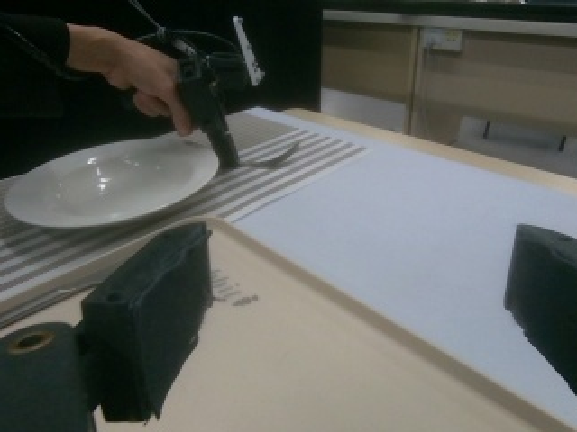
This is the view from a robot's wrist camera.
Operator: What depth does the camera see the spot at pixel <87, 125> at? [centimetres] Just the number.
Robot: 72.4
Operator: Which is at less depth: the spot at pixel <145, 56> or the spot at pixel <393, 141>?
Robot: spot at pixel <145, 56>
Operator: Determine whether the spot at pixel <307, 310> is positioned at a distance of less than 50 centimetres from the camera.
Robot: Yes
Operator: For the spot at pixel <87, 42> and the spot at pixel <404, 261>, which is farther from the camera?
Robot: spot at pixel <87, 42>
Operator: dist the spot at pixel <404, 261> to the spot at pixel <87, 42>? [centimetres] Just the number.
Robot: 39.2
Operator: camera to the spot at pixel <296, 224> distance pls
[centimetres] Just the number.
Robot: 39.7
